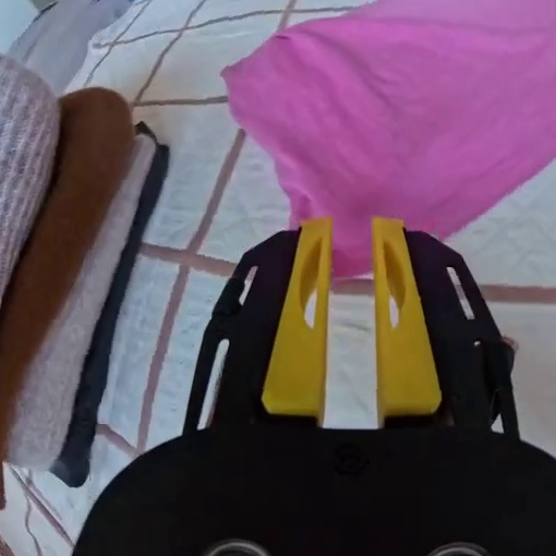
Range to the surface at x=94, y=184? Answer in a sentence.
The z-distance from the camera to the surface at x=94, y=184 is 23 centimeters.
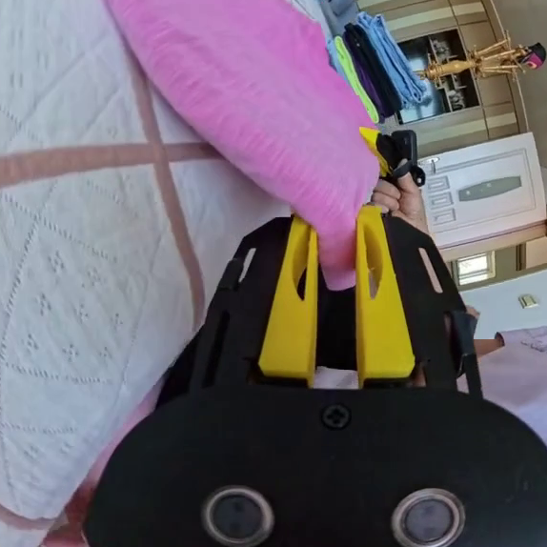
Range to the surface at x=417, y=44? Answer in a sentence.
The z-distance from the camera to the surface at x=417, y=44 is 263 centimeters.
